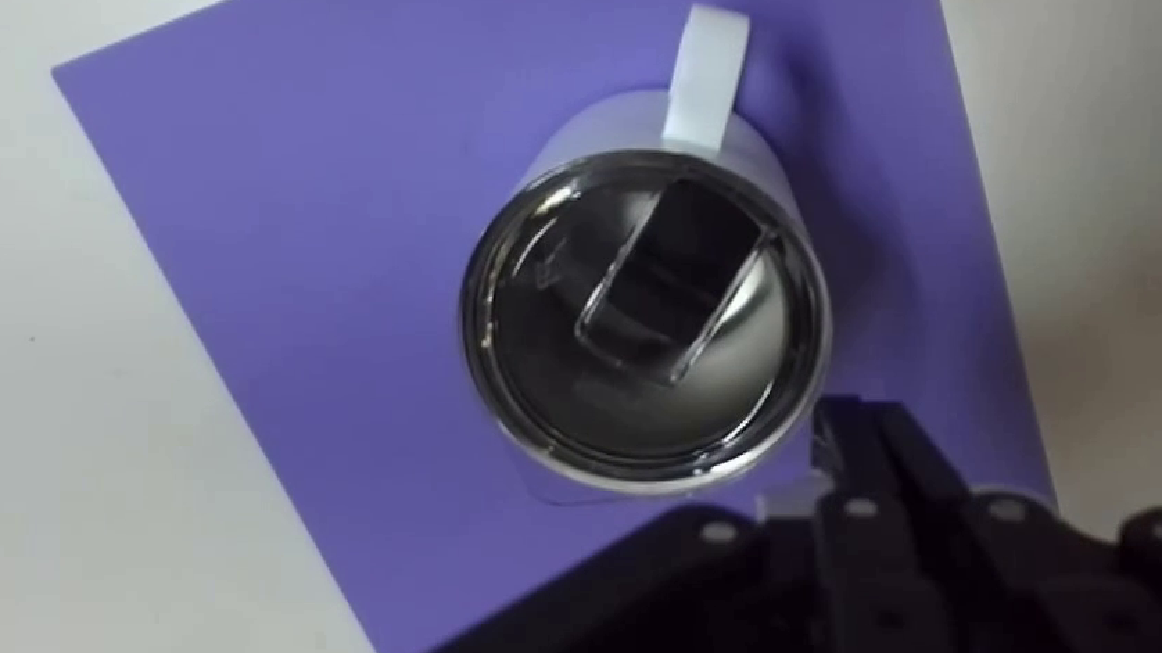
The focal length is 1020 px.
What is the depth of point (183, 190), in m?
0.331
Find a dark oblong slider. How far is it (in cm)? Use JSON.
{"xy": [682, 262], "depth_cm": 23.5}
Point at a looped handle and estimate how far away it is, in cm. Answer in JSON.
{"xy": [709, 78], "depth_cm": 23.1}
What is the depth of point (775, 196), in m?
0.232
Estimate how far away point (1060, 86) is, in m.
0.313
